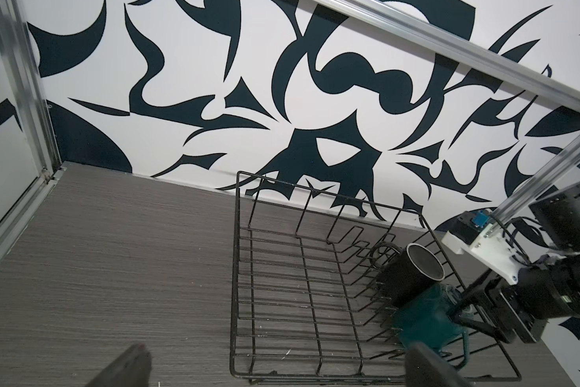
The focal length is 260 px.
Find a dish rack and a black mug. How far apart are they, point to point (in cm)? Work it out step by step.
Dish rack: pixel (313, 332), depth: about 45.9 cm
Black mug: pixel (413, 269), depth: about 48.5 cm
Difference in the image plane: about 21.0 cm
Depth difference = 48.5 - 45.9 = 2.6 cm
Distance = sqrt(difference in the image plane^2 + depth difference^2) = sqrt(21.0^2 + 2.6^2) = 21.2 cm
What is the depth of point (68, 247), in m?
0.410
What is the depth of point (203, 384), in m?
0.351
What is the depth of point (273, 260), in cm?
54.0
